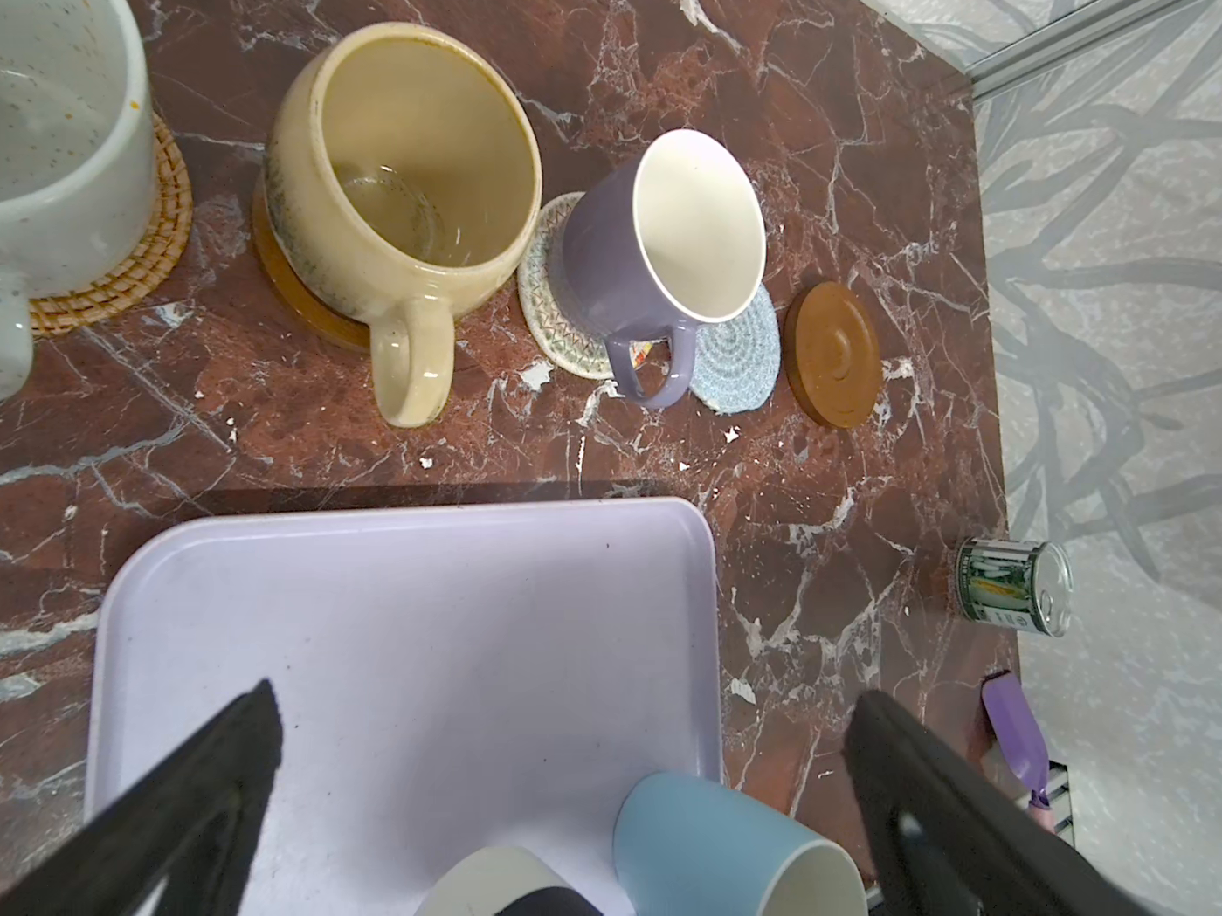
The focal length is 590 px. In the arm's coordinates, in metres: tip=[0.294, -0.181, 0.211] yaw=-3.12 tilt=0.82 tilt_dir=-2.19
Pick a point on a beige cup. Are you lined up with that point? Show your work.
Beige cup: at (403, 161)
Spot straight below the gripper: (318, 577)
Error right in the image ≈ 0.023 m
Error up in the image ≈ 0.179 m
Image right, in the arm's axes = (cos(yaw), sin(yaw)) = (cos(-3.12), sin(-3.12)) = (-1.000, -0.022)
Image up, in the arm's axes = (-sin(yaw), cos(yaw)) = (0.022, -1.000)
Move = error right × image right + error up × image up = 0.023 × (-1.000, -0.022) + 0.179 × (0.022, -1.000) = (-0.019, -0.180) m
Target = tip + move = (0.294, -0.181) + (-0.019, -0.180) = (0.275, -0.361) m
Length of the move = √((-0.019)² + (-0.180)²) = 0.181 m
Lined up (within 0.02 m)? 0.181 ≥ 0.02, so no
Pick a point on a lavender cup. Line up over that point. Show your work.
Lavender cup: at (631, 251)
Spot straight below the gripper: (318, 577)
Error right in the image ≈ 0.109 m
Error up in the image ≈ 0.134 m
Image right, in the arm's axes = (cos(yaw), sin(yaw)) = (cos(-3.12), sin(-3.12)) = (-1.000, -0.022)
Image up, in the arm's axes = (-sin(yaw), cos(yaw)) = (0.022, -1.000)
Move = error right × image right + error up × image up = 0.109 × (-1.000, -0.022) + 0.134 × (0.022, -1.000) = (-0.106, -0.136) m
Target = tip + move = (0.294, -0.181) + (-0.106, -0.136) = (0.188, -0.317) m
Length of the move = √((-0.106)² + (-0.136)²) = 0.172 m
Lined up to begin with (within 0.02 m)? 0.172 ≥ 0.02, so no
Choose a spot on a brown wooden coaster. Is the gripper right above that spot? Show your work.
Brown wooden coaster: at (835, 372)
Spot straight below the gripper: (318, 577)
Error right in the image ≈ 0.378 m
Error up in the image ≈ 0.120 m
Image right, in the arm's axes = (cos(yaw), sin(yaw)) = (cos(-3.12), sin(-3.12)) = (-1.000, -0.022)
Image up, in the arm's axes = (-sin(yaw), cos(yaw)) = (0.022, -1.000)
Move = error right × image right + error up × image up = 0.378 × (-1.000, -0.022) + 0.120 × (0.022, -1.000) = (-0.375, -0.128) m
Target = tip + move = (0.294, -0.181) + (-0.375, -0.128) = (-0.081, -0.309) m
Length of the move = √((-0.375)² + (-0.128)²) = 0.396 m
Lined up (within 0.02 m)? 0.396 ≥ 0.02, so no
